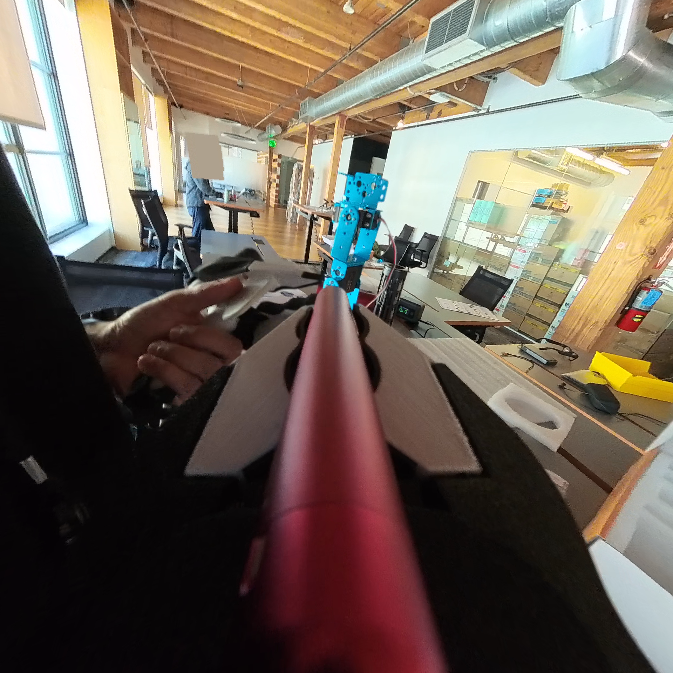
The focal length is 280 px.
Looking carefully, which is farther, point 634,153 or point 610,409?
point 634,153

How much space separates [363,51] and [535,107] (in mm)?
2486

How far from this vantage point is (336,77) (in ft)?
16.379

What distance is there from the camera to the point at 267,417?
7.5cm

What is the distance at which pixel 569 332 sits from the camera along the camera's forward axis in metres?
2.303

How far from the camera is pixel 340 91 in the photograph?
186.23 inches

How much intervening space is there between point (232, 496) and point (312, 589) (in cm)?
2.7

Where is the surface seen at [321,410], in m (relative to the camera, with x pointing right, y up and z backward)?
(-0.003, -0.016, -0.063)

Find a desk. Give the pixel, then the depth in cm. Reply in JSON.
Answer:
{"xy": [546, 367], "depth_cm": 137.5}

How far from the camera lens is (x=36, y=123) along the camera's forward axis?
2417 millimetres

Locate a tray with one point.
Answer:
[630, 371]

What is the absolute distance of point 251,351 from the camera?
10.0 cm

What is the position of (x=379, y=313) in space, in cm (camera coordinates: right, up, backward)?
(10.5, 5.5, -68.8)

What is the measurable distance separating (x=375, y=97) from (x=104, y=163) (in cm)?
414.9

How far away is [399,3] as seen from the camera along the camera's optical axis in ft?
9.194

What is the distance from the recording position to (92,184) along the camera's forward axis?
12.264 feet

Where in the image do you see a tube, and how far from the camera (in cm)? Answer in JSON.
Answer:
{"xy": [329, 419], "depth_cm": 6.0}

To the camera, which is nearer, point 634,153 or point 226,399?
point 226,399

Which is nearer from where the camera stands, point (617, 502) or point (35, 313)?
point (35, 313)

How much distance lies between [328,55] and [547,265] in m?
4.321
